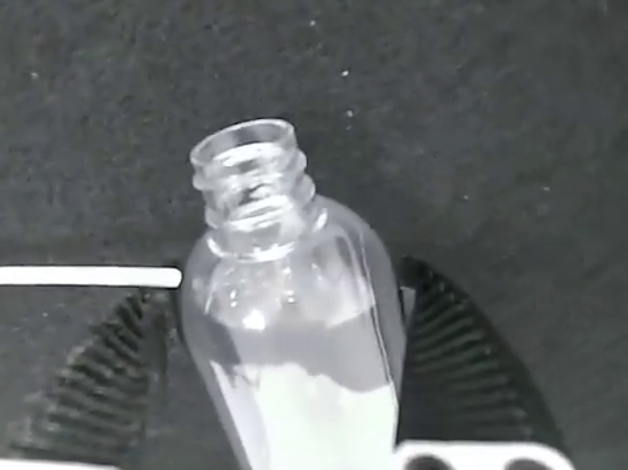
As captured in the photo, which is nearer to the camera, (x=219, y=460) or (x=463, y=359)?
(x=463, y=359)

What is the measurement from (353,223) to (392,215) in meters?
0.014

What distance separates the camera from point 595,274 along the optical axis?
0.141m

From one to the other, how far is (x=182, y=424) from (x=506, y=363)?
0.291 feet

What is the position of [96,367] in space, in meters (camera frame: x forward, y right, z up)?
(0.099, -0.036, -0.022)

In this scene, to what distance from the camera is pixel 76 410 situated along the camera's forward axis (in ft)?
0.300

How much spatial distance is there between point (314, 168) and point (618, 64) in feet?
0.204

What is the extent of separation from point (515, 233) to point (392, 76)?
4.6 cm

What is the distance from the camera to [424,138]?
0.123 metres

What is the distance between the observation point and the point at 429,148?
0.124 metres

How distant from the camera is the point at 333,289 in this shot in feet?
0.386

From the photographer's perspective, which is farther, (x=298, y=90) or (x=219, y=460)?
(x=219, y=460)

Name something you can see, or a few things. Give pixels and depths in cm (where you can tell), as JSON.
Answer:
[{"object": "thin white tube", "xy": [24, 276], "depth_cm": 13.2}, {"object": "clear plastic bottle", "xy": [290, 346]}]

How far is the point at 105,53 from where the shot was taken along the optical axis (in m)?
0.110

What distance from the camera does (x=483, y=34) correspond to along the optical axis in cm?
11.4

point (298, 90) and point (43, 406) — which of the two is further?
point (298, 90)

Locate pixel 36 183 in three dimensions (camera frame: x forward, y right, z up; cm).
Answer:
(12.2, -5.8, 1.1)

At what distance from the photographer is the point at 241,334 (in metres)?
0.118
